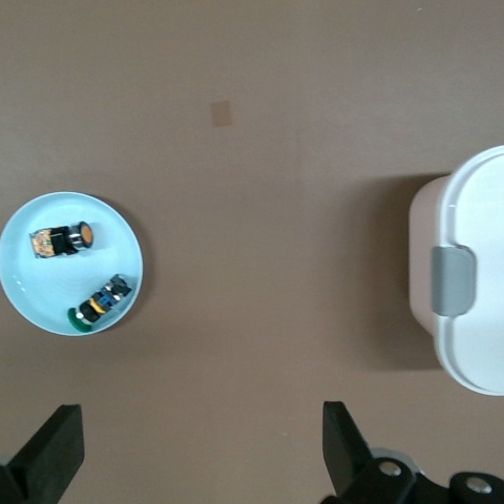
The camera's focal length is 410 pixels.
Do we move right or left to line up with the blue plate at (39, 284)? left
How far forward along the gripper's axis does the blue plate at (39, 284) sit relative to the gripper's fingertips? 37.2 centimetres
